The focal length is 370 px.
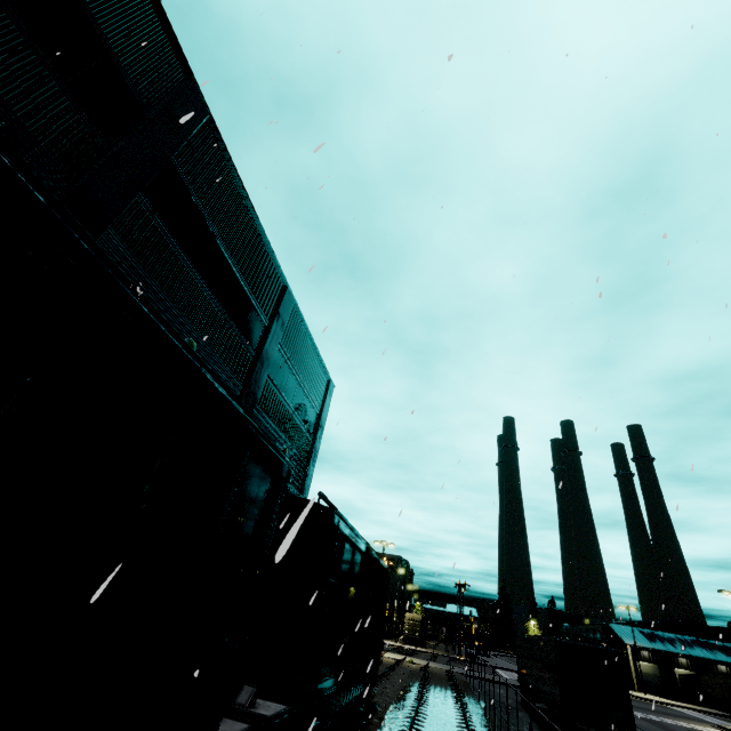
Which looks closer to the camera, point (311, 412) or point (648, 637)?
point (311, 412)

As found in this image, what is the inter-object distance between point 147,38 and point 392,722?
2284 centimetres

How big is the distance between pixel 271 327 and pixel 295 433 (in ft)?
19.9

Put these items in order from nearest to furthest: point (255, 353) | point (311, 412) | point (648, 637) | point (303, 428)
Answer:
point (255, 353) < point (303, 428) < point (311, 412) < point (648, 637)

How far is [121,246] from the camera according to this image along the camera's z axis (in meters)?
8.72

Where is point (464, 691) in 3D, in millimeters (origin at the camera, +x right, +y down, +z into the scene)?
(6230, 20562, 23047)

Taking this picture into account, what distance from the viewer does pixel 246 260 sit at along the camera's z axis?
13.9 metres

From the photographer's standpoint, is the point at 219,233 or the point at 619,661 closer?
the point at 219,233

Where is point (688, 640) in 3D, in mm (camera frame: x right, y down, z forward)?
(49217, 41900, 55750)

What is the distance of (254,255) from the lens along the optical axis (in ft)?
47.4

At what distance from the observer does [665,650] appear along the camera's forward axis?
171 feet

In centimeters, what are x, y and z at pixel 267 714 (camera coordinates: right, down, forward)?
(-159, 566, 593)

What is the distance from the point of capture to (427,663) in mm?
33969

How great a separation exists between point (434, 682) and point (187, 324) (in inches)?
1098

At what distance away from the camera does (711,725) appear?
1260 inches

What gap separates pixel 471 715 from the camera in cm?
1659

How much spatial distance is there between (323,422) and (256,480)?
56.8ft

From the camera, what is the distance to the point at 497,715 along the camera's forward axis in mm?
19797

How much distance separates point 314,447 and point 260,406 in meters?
6.53

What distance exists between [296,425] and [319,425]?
2865 millimetres

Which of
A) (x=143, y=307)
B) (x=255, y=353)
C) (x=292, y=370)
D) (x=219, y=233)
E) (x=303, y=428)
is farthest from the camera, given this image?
(x=303, y=428)

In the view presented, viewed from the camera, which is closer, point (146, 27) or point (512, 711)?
point (146, 27)

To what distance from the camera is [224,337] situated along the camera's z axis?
12734mm
